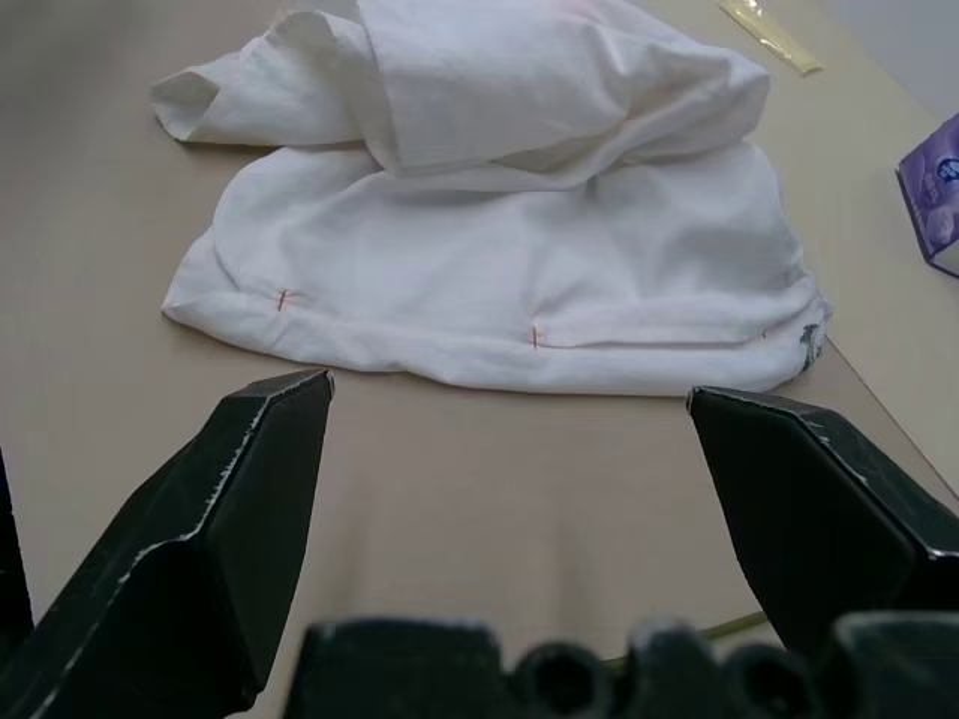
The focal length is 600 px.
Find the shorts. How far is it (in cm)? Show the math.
Location: (495, 225)
Edge pixels: (221, 198), (781, 198)
Size in pixels = 781 - 221 = 560 px
Real size ≈ 27.0 cm
Depth = focal length * real size / size in pixels = 600 * 27.0 / 560 = 28.9 cm
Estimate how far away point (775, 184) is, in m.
0.308
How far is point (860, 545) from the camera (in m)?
0.062
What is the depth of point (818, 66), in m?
0.591
